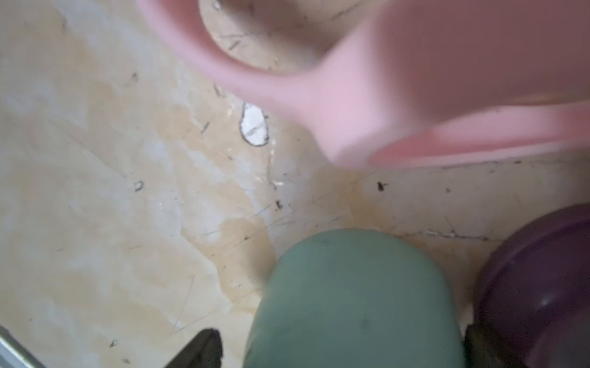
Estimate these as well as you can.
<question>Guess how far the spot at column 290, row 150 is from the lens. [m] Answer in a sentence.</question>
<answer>The camera is separated from the spot at column 290, row 150 by 0.094 meters.</answer>
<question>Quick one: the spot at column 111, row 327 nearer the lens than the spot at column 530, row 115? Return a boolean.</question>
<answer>false</answer>
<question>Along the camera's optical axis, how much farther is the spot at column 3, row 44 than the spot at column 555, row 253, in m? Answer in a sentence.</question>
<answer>The depth of the spot at column 3, row 44 exceeds that of the spot at column 555, row 253 by 0.030 meters.</answer>
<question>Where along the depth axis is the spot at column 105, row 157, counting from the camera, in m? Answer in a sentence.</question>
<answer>In camera coordinates, the spot at column 105, row 157 has a depth of 0.112 meters.</answer>
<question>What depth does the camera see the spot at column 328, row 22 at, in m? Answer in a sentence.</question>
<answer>From the lens, the spot at column 328, row 22 is about 0.078 meters away.</answer>
